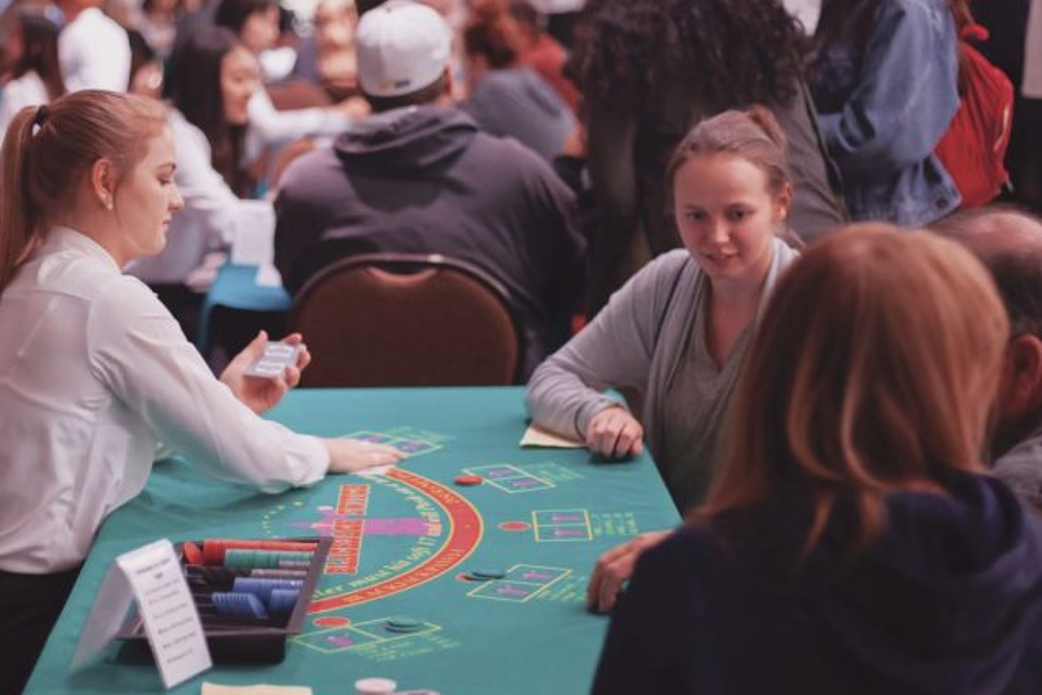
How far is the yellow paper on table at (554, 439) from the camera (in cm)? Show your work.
Edges: (519, 443), (584, 444)
Physical size ≈ 9.9 cm
Size in the image = √((584 − 519)² + (444 − 443)²) = 65 px
Focal length ≈ 1820 px
Depth = focal length × physical size / size in the image = 1820 × 9.9 / 65 = 277.2 cm
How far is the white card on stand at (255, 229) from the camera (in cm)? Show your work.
Edges: (254, 200), (251, 266)
Physical size ≈ 16.7 cm
Size in the image = √((254 − 251)² + (266 − 200)²) = 66 px
Depth = focal length × physical size / size in the image = 1820 × 16.7 / 66 = 460.5 cm
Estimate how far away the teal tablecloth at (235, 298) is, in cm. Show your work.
Edges: (197, 344), (291, 300)
Physical size ≈ 24.7 cm
Size in the image = √((291 − 197)² + (344 − 300)²) = 104 px
Depth = focal length × physical size / size in the image = 1820 × 24.7 / 104 = 432.2 cm
